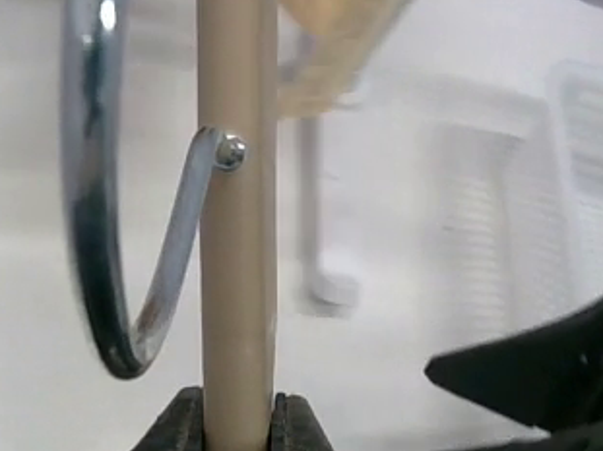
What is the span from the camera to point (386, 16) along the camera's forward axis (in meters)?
0.389

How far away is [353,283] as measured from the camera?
1.697 feet

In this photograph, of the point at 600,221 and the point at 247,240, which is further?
the point at 600,221

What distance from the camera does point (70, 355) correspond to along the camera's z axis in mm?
427

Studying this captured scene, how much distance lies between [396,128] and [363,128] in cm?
3.2

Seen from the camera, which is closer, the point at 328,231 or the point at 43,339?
the point at 43,339

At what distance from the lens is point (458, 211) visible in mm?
619

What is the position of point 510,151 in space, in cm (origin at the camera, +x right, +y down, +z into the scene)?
(18.1, -6.2, 67.8)

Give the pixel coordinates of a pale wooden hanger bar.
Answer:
(235,140)

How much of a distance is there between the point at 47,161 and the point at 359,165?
23.4 centimetres

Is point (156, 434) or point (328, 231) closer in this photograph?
point (156, 434)

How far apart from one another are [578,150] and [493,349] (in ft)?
1.127

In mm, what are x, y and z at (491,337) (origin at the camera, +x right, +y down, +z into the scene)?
(145, 86, 578)

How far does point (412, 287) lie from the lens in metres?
0.564

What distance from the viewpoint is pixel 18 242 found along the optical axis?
0.443m

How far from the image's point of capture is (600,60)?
2.633 ft

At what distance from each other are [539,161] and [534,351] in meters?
0.254

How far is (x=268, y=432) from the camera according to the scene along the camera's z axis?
0.121 meters
